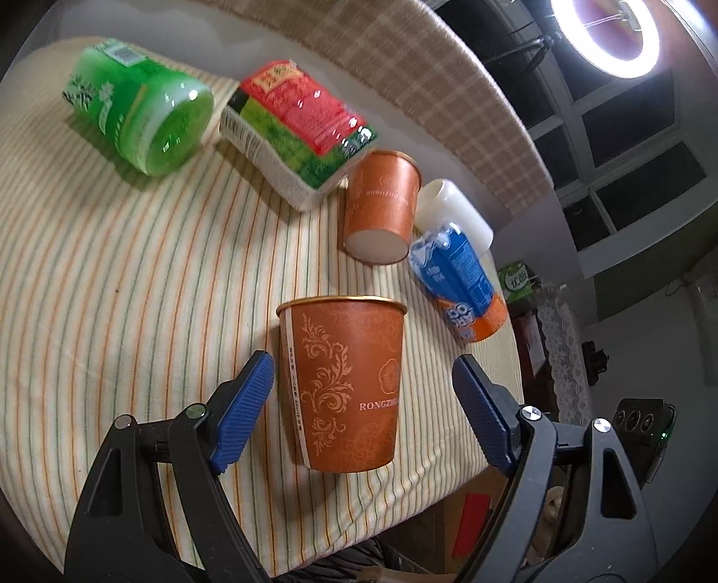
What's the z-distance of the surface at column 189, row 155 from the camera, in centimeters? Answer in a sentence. Along the camera's viewing axis, the surface at column 189, row 155 is 15.4 cm out.
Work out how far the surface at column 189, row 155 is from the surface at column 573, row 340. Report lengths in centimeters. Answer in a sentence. The surface at column 189, row 155 and the surface at column 573, row 340 sit about 126.5 cm from each other.
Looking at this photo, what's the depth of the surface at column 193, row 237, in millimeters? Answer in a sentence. Seen from the camera, the surface at column 193, row 237 lies at a depth of 142 mm.
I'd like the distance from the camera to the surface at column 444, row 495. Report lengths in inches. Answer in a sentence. The surface at column 444, row 495 has a depth from the camera of 7.7 in.
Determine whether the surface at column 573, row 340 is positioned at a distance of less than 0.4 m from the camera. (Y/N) N.
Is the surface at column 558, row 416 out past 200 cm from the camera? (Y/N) N.
